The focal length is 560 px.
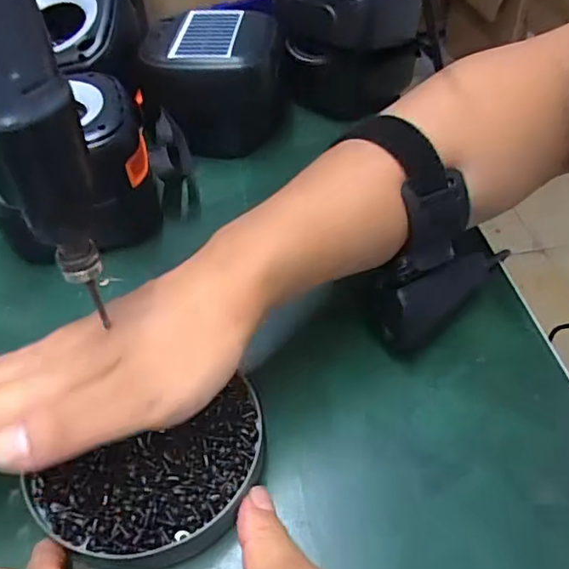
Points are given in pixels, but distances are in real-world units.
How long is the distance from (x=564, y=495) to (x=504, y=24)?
1.885m

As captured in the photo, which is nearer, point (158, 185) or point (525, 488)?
point (525, 488)

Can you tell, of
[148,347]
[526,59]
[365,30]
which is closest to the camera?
[148,347]

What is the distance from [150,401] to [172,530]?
0.070m

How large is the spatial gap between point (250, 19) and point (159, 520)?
387mm

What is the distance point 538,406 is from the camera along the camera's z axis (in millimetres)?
289

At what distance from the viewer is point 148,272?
14.88 inches

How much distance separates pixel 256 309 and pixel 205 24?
315 millimetres

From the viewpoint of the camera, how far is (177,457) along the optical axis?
0.260 metres

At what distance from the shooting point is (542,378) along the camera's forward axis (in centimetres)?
30.2

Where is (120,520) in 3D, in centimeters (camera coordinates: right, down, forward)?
(-7.2, 10.4, 23.9)

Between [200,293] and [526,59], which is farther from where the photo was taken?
[526,59]

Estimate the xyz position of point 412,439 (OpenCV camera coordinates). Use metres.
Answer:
(0.066, 0.080, 0.285)

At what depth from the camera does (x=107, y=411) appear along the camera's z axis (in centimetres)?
20.3

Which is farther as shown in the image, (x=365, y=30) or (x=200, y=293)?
(x=365, y=30)

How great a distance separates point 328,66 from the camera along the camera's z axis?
1.536 feet

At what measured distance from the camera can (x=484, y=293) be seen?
34.4 cm

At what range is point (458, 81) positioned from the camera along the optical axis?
298 mm

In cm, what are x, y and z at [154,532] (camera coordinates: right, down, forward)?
(-5.6, 10.8, 23.5)

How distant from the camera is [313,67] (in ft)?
1.536

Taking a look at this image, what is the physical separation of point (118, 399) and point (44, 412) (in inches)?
1.17

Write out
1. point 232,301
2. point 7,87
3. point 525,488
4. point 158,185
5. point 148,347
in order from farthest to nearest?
point 158,185, point 525,488, point 232,301, point 148,347, point 7,87

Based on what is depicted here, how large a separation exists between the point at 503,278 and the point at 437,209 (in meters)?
0.097
